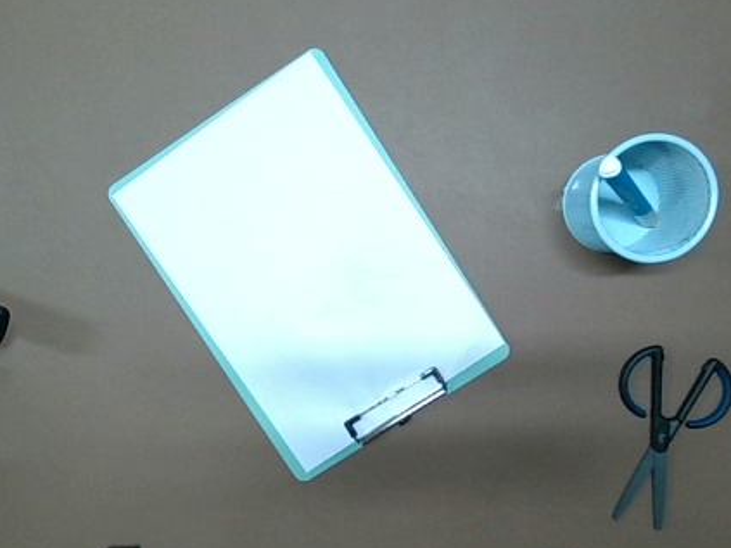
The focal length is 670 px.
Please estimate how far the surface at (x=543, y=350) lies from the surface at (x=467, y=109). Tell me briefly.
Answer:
The 3D distance between the surface at (x=543, y=350) and the surface at (x=467, y=109) comes to 8 inches.
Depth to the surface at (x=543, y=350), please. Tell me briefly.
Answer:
Along the camera's viewing axis, the surface at (x=543, y=350) is 23 inches out.
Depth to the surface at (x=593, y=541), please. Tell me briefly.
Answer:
From the viewpoint of this photo, the surface at (x=593, y=541) is 23 inches away.
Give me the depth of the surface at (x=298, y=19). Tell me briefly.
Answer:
The range from the camera to the surface at (x=298, y=19) is 23 inches.
